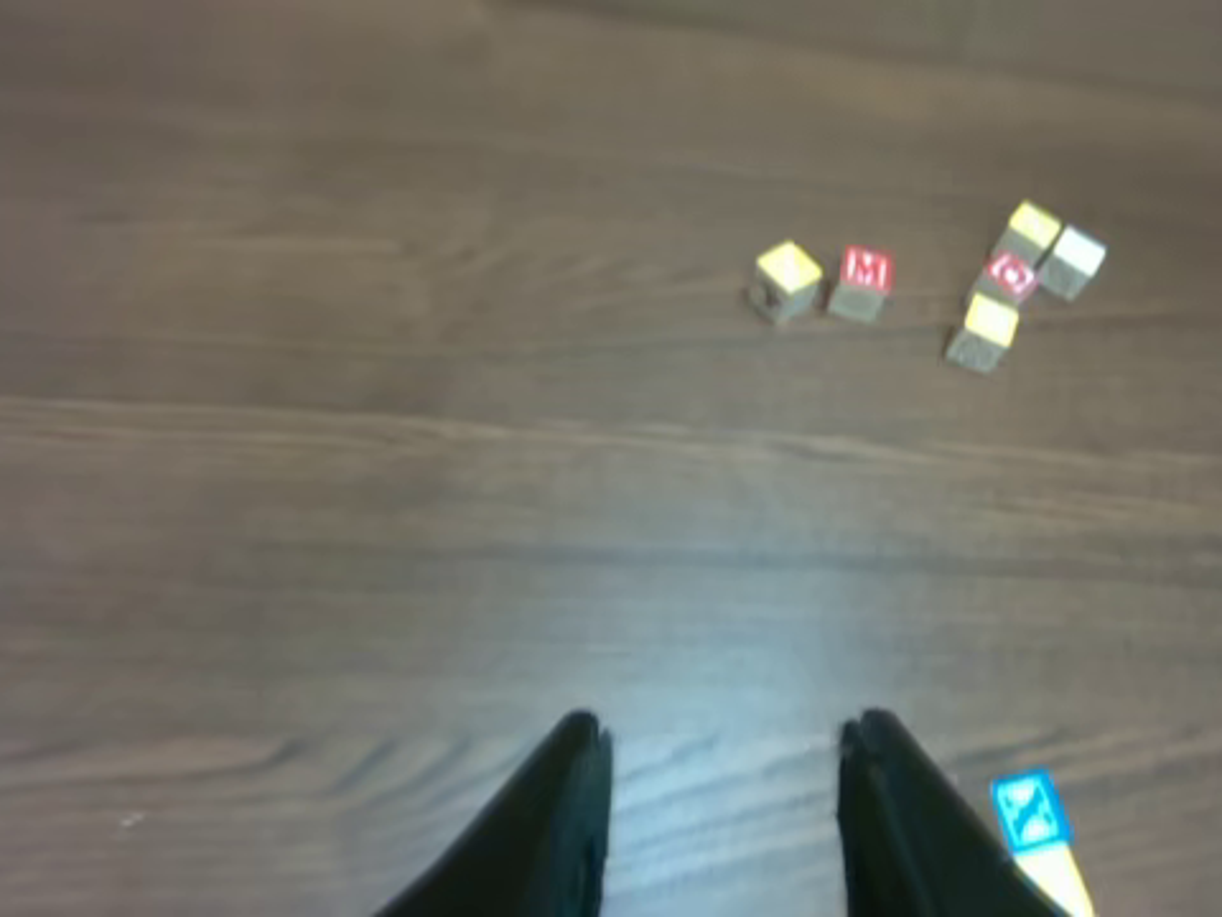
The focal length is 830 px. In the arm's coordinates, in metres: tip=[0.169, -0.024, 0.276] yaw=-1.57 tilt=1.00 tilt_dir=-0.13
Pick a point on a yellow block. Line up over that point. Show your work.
Yellow block: at (790, 266)
Going straight down, the gripper lands at: (573, 890)
Offset right in the picture ≈ 0.095 m
Offset up in the picture ≈ 0.329 m
Picture right, in the arm's axes = (cos(yaw), sin(yaw)) = (cos(-1.57), sin(-1.57)) = (0.001, -1.000)
Picture up, in the arm's axes = (-sin(yaw), cos(yaw)) = (1.000, 0.001)
Move = offset right × picture right + offset up × picture up = 0.095 × (0.001, -1.000) + 0.329 × (1.000, 0.001) = (0.329, -0.095) m
Target = tip + move = (0.169, -0.024) + (0.329, -0.095) = (0.498, -0.119) m
Distance to move = √(0.329² + (-0.095)²) = 0.342 m
Lined up already (within 0.02 m)? 0.342 ≥ 0.02, so no
